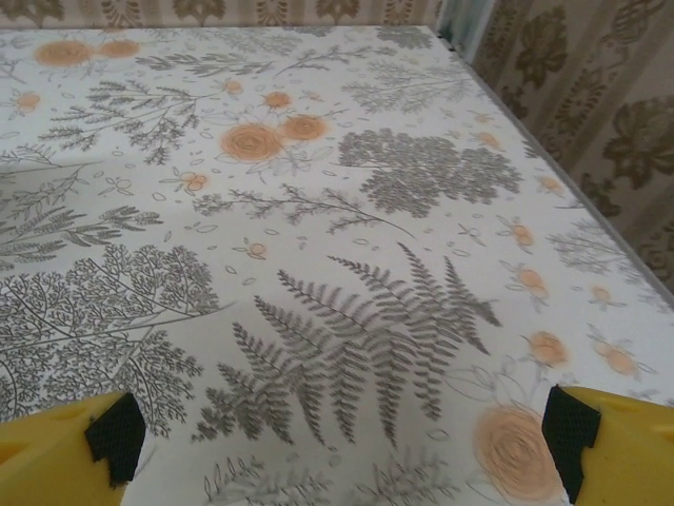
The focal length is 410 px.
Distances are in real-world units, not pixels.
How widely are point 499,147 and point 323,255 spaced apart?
178mm

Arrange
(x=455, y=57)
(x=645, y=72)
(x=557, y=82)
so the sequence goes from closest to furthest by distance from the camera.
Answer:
(x=645, y=72) → (x=557, y=82) → (x=455, y=57)

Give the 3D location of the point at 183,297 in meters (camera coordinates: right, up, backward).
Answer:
(-0.077, -0.022, -0.203)

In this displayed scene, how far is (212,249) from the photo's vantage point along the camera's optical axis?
0.732 ft

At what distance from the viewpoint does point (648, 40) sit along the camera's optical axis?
0.292 meters

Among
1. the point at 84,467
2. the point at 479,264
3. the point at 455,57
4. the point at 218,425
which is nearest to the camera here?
the point at 84,467

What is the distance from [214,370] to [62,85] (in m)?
0.253

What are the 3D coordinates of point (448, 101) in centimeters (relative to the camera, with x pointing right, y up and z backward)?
(9.2, 12.8, -34.7)

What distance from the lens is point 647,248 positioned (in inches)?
12.46

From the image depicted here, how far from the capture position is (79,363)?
0.582ft

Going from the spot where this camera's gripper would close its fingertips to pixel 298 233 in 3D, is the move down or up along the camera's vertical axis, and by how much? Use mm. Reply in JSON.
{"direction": "up", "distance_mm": 47}

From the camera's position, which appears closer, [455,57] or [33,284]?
[33,284]

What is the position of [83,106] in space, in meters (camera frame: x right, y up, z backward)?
(-0.179, 0.101, -0.284)

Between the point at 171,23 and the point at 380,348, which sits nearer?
the point at 380,348

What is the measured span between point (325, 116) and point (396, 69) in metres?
0.107

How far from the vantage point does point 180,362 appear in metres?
0.183

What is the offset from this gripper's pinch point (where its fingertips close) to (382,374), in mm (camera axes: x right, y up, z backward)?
(19, -21, -98)

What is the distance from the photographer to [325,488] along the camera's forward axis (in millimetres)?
160

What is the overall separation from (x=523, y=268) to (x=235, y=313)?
16.7 cm

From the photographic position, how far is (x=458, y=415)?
0.184 metres

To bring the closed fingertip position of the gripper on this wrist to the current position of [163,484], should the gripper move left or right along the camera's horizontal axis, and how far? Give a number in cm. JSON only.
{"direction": "left", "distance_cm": 6.8}

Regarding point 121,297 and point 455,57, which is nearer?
point 121,297

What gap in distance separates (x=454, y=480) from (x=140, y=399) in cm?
13.5

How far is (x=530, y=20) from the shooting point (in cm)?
39.6

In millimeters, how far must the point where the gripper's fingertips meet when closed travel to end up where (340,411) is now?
92

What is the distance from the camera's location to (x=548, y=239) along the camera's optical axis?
0.260 metres

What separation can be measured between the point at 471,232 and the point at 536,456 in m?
0.128
